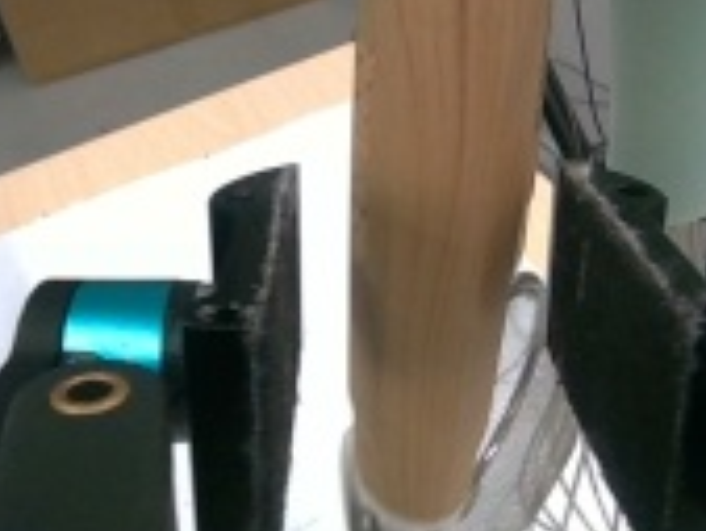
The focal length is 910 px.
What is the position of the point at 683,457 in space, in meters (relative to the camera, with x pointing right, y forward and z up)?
(0.027, 0.077, -0.016)

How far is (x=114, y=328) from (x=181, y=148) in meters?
0.65

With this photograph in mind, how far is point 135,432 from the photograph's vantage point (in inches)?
2.56

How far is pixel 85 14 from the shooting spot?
1.93 meters

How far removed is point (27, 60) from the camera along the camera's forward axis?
1943 millimetres

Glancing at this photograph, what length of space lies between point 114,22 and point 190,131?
4.495 ft

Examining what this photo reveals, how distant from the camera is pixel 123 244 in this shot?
0.63 meters

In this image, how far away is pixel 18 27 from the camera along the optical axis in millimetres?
1888

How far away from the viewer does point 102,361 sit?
7.9 centimetres

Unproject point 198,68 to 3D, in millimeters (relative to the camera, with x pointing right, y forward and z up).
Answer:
(-338, 1959, 431)

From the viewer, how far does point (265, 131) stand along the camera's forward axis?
2.353ft

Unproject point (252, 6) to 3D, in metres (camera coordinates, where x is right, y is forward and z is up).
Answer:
(-0.236, 2.096, 0.610)

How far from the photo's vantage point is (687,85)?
0.15 meters

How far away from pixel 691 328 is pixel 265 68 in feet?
6.32

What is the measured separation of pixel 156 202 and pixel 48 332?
23.34 inches

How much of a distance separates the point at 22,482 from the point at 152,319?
2.3 cm

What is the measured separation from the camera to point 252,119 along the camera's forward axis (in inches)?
28.89
